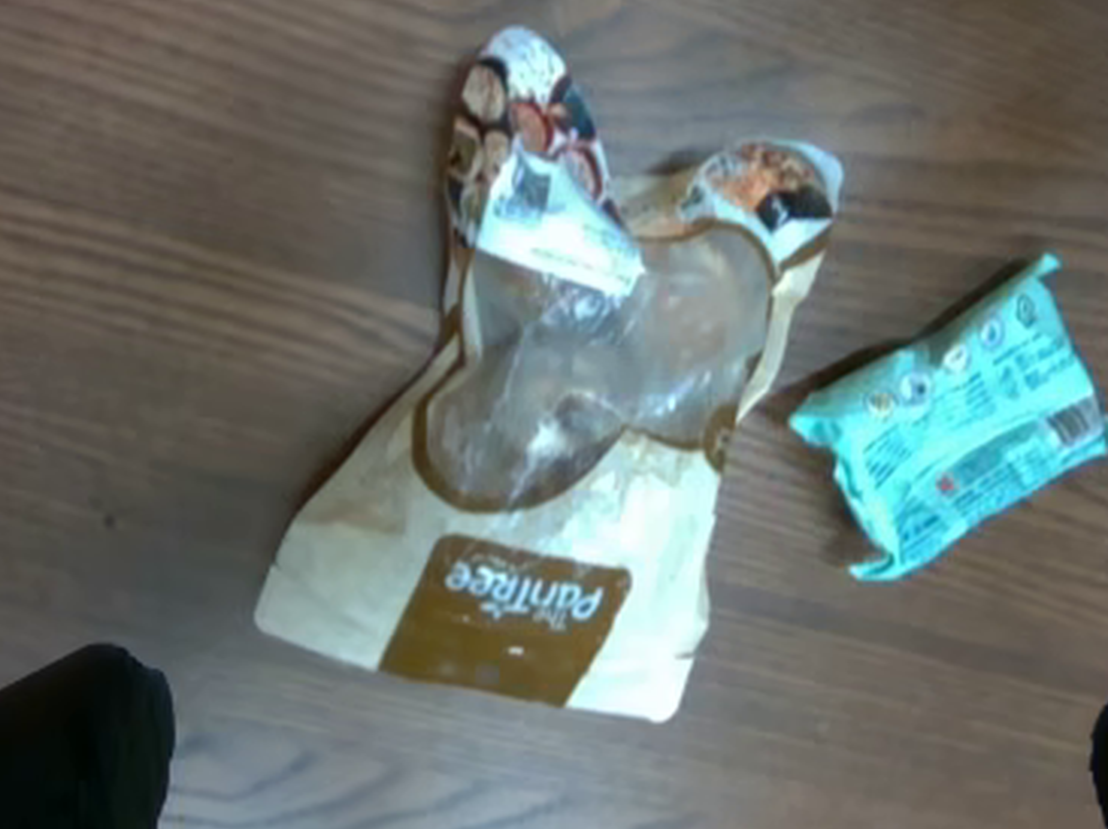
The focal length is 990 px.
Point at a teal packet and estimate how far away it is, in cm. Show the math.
Pixel: (961, 419)
Endpoints: (912, 345), (1010, 508)
Size in the image = √((1010 - 912)² + (508 - 345)²) = 190 px
Physical size ≈ 7.0 cm
Distance = focal length · physical size / size in the image = 990 · 7.0 / 190 = 36.5 cm
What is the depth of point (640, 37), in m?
0.346
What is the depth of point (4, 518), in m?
0.323
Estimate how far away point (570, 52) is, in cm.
34.3
